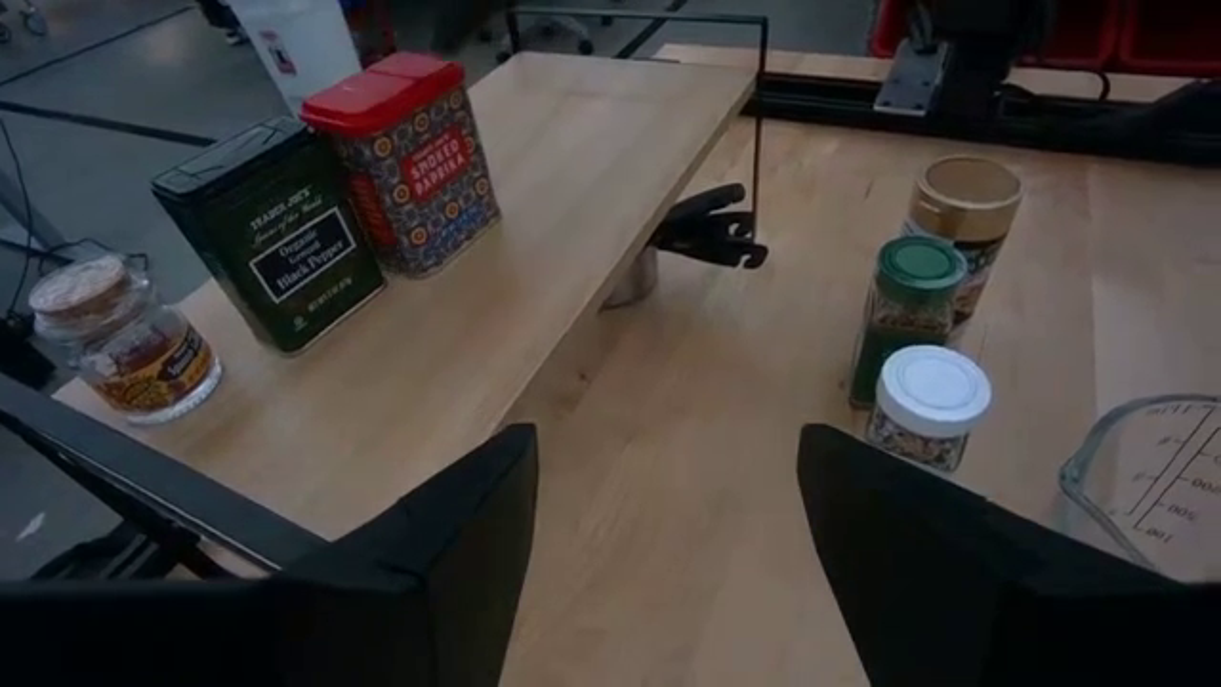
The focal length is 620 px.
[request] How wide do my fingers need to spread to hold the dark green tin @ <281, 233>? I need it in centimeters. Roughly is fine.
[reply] Just about 6 centimeters.
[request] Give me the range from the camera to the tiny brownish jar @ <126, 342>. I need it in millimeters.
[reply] 231 millimeters or so.
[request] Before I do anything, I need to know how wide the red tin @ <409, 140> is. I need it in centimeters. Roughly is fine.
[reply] The red tin @ <409, 140>: about 7 centimeters.
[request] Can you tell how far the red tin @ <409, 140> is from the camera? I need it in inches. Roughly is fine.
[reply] The red tin @ <409, 140> sits about 10 inches away.
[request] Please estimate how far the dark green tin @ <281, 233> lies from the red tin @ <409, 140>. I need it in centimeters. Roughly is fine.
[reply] 7 centimeters
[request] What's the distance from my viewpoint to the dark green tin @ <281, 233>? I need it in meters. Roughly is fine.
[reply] Maybe 0.24 meters.
